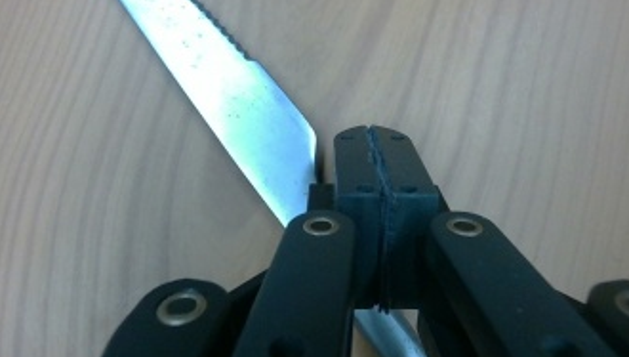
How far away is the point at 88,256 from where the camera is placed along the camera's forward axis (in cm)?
11.2

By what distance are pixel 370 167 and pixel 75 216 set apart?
81mm

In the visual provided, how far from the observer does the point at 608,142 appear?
11.0 centimetres

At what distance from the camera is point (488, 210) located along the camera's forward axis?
0.109 m

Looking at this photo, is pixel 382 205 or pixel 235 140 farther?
pixel 235 140

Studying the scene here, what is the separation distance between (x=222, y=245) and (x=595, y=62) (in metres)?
0.115

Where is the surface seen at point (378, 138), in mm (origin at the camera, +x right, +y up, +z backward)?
(15, 9, -96)

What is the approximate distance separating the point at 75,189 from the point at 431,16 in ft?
0.354

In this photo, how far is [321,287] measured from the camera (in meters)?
0.061

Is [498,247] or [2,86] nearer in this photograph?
[498,247]

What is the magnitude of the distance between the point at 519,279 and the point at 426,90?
0.066 metres

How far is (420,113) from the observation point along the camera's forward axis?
0.112 m

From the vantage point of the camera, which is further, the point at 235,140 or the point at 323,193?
the point at 235,140

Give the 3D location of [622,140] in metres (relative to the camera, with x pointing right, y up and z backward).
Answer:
(0.086, 0.011, -0.109)

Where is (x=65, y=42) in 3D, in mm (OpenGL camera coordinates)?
(-68, 37, -117)

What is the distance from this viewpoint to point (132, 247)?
112mm

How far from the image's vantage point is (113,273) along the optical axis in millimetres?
111

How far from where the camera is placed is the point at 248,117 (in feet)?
0.371

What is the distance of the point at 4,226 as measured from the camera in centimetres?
11.3

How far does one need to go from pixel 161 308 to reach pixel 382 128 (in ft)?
0.233

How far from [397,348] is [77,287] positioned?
3.29 inches
